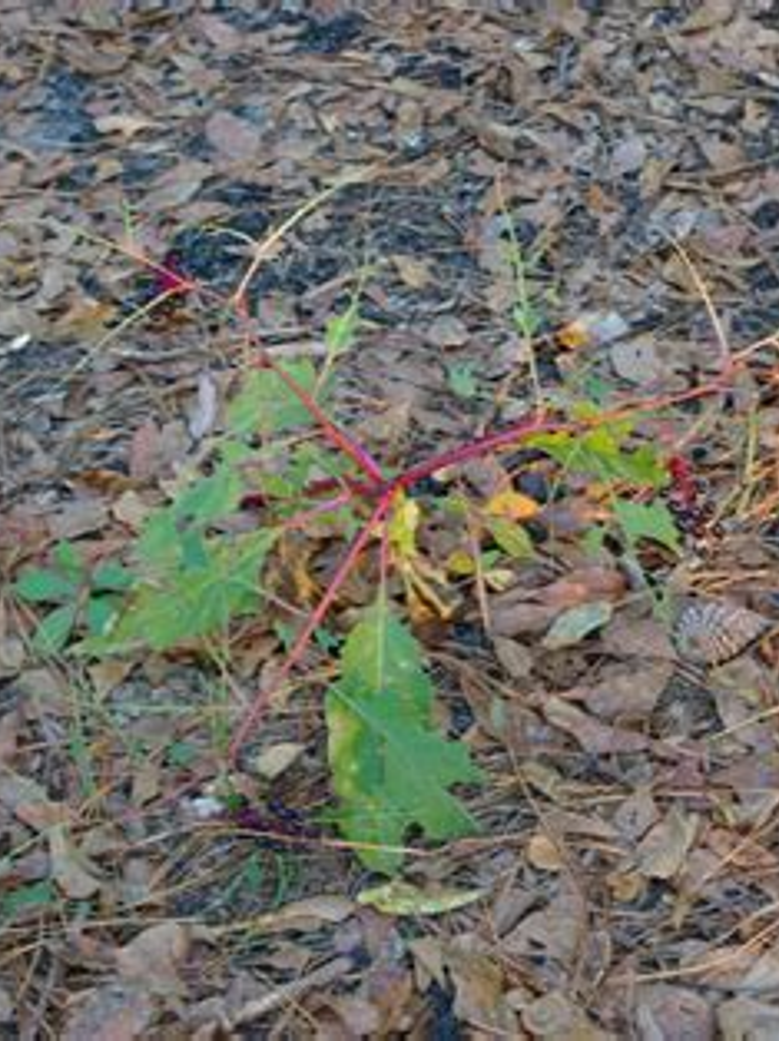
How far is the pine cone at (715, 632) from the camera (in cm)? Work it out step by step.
Opposite edges: (672, 627), (767, 627)
Actual size ≈ 12.7 cm
Apparent size = 767 - 672 = 95 px
Focal length ≈ 1830 px
Depth = focal length × actual size / apparent size = 1830 × 12.7 / 95 = 244.6 cm
